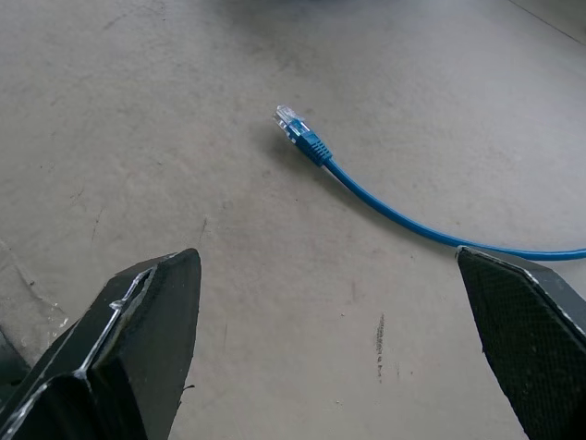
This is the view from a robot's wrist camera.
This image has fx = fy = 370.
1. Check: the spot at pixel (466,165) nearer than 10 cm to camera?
no
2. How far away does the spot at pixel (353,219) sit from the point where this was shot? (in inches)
Around 7.5 in.
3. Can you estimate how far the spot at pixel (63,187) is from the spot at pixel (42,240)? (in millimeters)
Around 29 mm.
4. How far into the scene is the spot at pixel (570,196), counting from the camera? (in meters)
It's about 0.217 m away.
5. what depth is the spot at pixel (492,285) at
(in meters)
I'd estimate 0.084 m.
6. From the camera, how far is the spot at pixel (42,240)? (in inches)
About 6.2 in.
